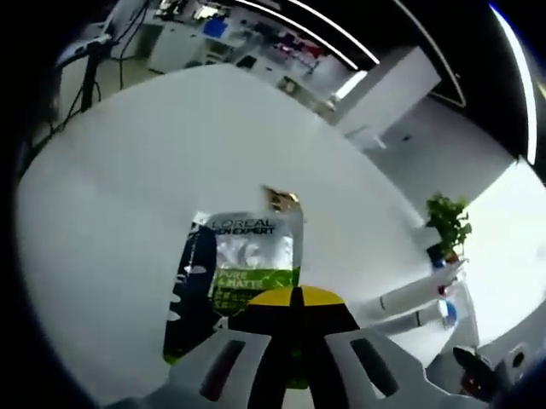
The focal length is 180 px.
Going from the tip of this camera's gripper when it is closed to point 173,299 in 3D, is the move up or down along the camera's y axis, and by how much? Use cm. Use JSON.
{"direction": "down", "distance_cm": 2.8}

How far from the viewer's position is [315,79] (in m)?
2.650

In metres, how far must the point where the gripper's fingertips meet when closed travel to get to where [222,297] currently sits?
0.057

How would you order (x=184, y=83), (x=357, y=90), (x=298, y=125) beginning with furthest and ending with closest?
(x=357, y=90) → (x=298, y=125) → (x=184, y=83)

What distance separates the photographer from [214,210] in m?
0.202

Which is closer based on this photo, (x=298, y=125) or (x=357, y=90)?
(x=298, y=125)

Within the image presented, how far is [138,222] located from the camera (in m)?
0.132

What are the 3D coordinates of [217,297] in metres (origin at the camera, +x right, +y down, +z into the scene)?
(-0.061, 0.073, 0.128)

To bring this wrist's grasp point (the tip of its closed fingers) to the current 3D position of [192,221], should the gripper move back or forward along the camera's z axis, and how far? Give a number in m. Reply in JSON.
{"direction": "forward", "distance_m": 0.051}

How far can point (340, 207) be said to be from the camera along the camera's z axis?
0.404 meters

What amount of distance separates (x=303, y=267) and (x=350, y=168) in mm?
526

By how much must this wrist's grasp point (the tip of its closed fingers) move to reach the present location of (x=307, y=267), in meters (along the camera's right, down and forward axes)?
(0.026, 0.030, 0.113)

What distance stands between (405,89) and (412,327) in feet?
9.803

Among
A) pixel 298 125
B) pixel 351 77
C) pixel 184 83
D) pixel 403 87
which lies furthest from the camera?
pixel 351 77

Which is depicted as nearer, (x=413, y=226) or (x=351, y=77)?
(x=413, y=226)

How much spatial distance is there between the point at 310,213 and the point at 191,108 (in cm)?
31.8

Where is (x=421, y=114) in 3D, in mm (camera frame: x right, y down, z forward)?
(2414, -1755, 2331)

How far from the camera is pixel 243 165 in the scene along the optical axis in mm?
281

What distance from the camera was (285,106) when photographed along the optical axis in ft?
2.166

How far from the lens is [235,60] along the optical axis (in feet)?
4.302

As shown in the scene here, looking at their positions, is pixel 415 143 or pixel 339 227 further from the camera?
pixel 415 143

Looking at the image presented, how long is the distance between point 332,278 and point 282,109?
0.600 metres

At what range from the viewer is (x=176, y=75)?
12.75 inches

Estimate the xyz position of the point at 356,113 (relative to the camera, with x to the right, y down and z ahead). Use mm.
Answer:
(975, -1420, 2280)

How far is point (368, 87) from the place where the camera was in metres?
2.011

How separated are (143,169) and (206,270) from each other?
14.7 cm

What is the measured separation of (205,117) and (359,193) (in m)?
0.485
